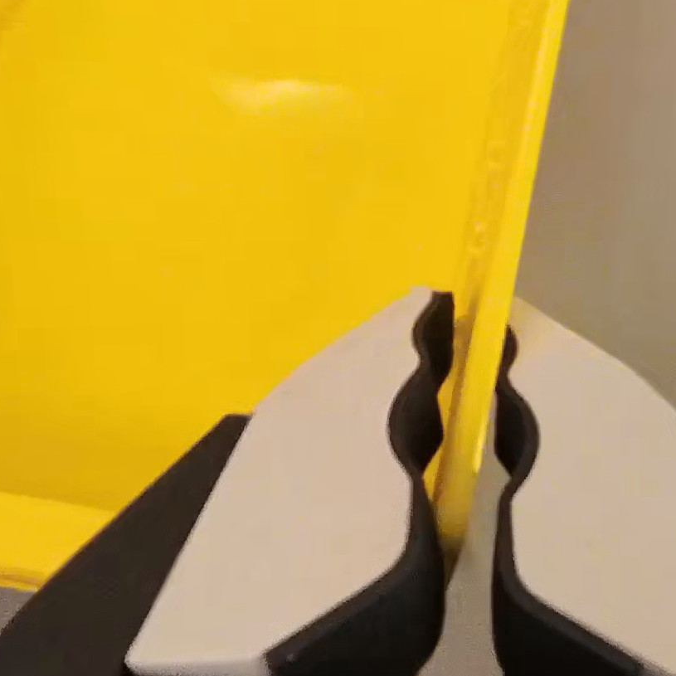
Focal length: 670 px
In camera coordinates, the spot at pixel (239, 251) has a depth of 24 centimetres.
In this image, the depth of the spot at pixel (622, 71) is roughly 26 centimetres.
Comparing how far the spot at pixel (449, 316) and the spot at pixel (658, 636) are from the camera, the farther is the spot at pixel (449, 316).
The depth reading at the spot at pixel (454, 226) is 23 centimetres.
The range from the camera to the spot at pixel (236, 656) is 7 centimetres.
